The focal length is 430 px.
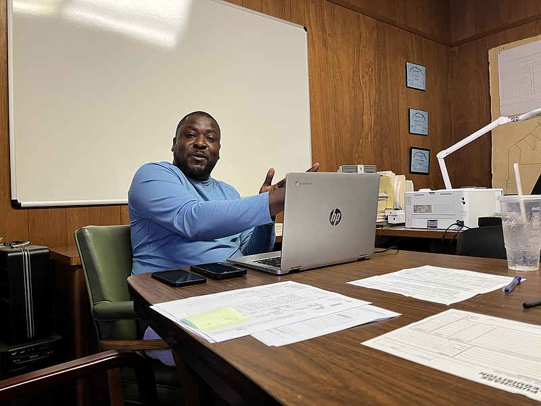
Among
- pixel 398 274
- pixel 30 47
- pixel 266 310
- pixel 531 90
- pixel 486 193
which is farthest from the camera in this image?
pixel 531 90

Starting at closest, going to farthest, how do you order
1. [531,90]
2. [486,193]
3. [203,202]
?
[203,202] < [486,193] < [531,90]

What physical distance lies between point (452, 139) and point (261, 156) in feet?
7.85

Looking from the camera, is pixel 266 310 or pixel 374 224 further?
pixel 374 224

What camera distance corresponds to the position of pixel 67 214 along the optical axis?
82.4 inches

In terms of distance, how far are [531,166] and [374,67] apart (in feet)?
5.19

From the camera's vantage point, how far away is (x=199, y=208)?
1.25 m

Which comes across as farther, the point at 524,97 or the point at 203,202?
the point at 524,97

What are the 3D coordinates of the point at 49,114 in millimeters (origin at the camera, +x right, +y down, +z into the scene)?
(-1044, -417, 2039)

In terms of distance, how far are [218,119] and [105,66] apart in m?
0.70

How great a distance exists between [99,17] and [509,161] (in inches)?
136

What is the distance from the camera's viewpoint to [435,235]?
244cm

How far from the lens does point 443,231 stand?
2469 millimetres

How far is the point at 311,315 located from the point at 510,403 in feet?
1.16

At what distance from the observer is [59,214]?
2066 millimetres

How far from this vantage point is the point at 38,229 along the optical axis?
6.59 ft

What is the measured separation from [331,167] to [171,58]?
4.69 ft

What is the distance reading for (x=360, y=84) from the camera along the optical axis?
3549 millimetres

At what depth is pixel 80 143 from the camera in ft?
6.97

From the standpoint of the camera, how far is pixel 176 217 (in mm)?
1297

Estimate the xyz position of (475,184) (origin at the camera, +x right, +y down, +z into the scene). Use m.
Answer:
(1.97, -0.18, 4.14)

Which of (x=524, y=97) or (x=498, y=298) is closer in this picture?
(x=498, y=298)

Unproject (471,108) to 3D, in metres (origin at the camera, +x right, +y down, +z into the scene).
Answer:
(1.93, -0.91, 4.15)
